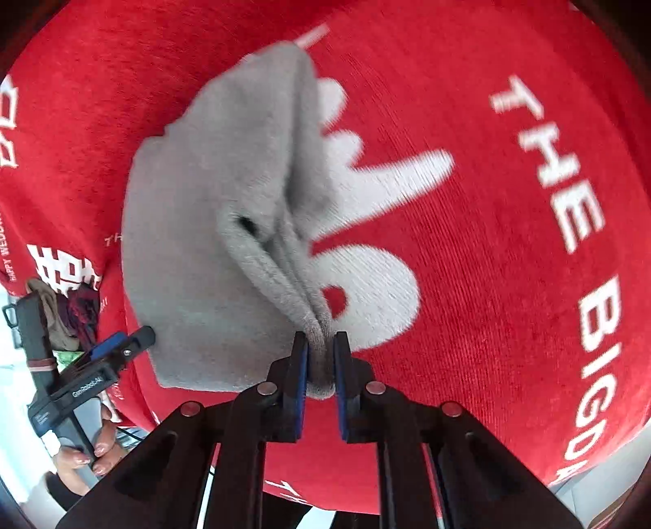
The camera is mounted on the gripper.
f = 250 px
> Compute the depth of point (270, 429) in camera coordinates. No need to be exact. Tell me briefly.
Close to 7 centimetres.
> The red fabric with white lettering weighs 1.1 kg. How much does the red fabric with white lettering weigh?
The red fabric weighs 1.1 kg.
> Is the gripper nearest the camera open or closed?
It is nearly closed, with its jaws pinching the edge of a grey cloth.
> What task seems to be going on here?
Handling or sorting fabric items
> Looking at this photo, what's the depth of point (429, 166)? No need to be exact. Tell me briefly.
Depth: 10 centimetres.
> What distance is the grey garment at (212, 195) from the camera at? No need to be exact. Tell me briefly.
Maybe 15 centimetres.
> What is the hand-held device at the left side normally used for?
Gripping and picking things up
